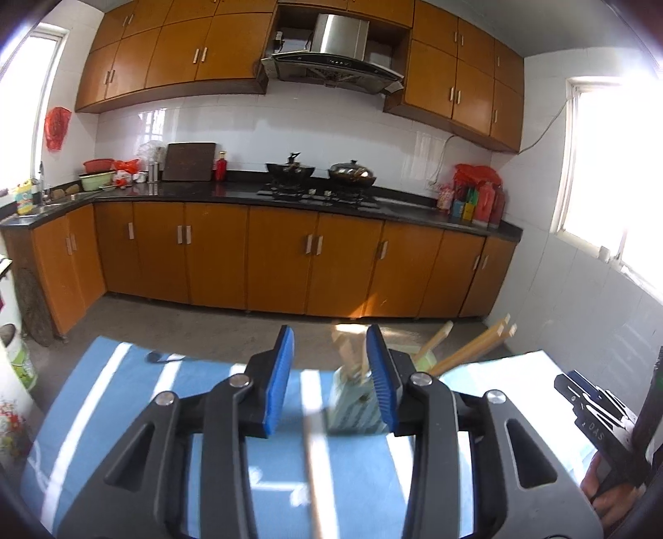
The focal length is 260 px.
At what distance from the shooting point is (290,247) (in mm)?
1408

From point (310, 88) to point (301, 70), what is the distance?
0.950 ft

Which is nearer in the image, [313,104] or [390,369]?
[390,369]

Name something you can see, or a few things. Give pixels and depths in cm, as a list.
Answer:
- blue-and-white striped cloth (137, 398): 29.5 cm
- single chopstick (313, 468): 27.7 cm
- pale green utensil holder (352, 404): 29.8 cm
- dark spoon (159, 357): 39.2 cm

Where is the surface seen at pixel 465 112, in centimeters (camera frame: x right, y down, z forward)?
(94.4, -110.9, 134.9)

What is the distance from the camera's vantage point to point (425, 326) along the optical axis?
69.75 inches

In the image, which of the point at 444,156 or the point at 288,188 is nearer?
the point at 288,188

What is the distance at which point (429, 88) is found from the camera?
126.6 cm

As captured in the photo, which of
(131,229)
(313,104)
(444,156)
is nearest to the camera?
(131,229)

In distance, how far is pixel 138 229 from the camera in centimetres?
121.2

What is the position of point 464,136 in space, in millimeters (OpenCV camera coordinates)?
(1114, -1116, 1696)

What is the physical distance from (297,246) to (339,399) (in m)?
1.170

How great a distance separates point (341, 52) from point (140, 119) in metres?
1.650

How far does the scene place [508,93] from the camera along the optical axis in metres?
1.273

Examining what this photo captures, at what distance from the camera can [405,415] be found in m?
0.071

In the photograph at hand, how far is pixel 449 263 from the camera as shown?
1589 millimetres

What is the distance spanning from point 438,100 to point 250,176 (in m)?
1.434

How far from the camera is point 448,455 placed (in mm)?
50
